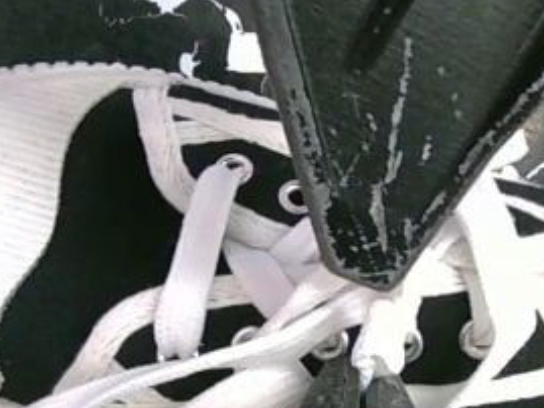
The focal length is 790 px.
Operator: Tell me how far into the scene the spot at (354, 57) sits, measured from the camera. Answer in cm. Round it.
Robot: ~10 cm
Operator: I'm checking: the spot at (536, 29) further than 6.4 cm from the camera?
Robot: Yes
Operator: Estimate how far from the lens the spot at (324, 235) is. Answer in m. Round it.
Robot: ~0.11 m
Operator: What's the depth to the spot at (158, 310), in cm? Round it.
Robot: ~16 cm
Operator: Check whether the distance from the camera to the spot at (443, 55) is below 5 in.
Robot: Yes
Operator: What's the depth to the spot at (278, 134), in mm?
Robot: ~185 mm
